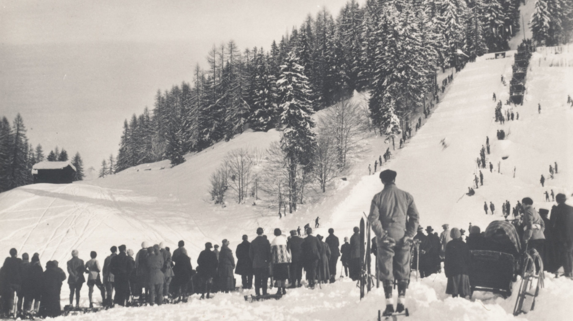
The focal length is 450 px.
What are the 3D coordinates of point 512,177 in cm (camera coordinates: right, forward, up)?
(1494, 2991, -115)

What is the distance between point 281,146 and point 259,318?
96.1ft

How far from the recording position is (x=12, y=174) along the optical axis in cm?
4697

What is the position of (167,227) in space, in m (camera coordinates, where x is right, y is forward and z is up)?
(-8.31, 31.67, -4.67)

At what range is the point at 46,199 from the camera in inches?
1368

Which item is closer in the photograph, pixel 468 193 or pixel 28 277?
pixel 28 277

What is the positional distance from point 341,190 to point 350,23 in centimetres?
4897

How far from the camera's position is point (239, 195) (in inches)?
1547

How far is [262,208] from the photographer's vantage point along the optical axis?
3688cm

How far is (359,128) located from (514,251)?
141ft

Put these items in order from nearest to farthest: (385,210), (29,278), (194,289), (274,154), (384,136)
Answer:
(385,210)
(29,278)
(194,289)
(274,154)
(384,136)

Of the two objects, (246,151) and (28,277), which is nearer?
(28,277)

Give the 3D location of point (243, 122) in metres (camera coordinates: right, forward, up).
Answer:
(-5.82, 60.97, 5.12)

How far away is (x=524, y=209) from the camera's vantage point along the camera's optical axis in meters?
8.07

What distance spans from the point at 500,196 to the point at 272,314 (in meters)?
25.2

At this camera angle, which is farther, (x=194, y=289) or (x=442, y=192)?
(x=442, y=192)

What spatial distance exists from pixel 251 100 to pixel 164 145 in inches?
865

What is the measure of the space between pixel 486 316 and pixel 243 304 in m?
4.94

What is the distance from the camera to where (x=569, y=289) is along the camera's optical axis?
5887mm

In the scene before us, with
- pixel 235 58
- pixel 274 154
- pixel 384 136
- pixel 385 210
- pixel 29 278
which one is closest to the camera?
pixel 385 210

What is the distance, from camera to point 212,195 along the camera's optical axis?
41000mm

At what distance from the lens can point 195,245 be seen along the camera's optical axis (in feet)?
88.0

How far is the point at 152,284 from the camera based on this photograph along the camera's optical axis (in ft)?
33.6
